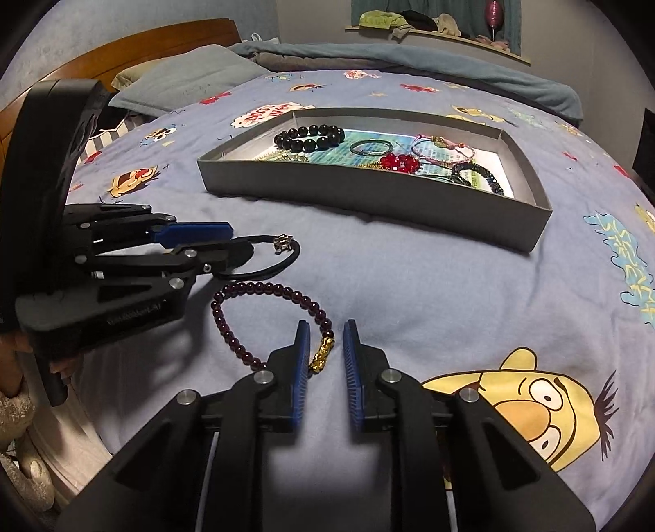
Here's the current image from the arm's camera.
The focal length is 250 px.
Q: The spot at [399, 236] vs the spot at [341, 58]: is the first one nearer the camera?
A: Yes.
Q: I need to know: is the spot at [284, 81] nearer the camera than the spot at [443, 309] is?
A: No.
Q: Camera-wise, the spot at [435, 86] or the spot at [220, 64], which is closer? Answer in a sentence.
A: Out of the spot at [435, 86] and the spot at [220, 64], closest to the camera is the spot at [435, 86].
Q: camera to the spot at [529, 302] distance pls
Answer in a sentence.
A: In camera coordinates, the spot at [529, 302] has a depth of 10.5 centimeters.
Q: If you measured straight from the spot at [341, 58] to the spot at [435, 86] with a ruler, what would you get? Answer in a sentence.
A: Measured in 3D, the distance from the spot at [341, 58] to the spot at [435, 86] is 51.9 centimeters.
